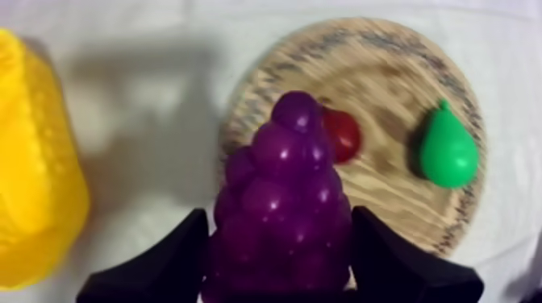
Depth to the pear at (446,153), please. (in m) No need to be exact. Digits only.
0.28
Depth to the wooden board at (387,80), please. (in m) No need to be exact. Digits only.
0.32
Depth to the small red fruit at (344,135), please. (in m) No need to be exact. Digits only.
0.27
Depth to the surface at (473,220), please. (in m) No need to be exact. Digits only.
0.35
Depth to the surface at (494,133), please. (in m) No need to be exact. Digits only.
0.34
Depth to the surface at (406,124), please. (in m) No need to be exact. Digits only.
0.33
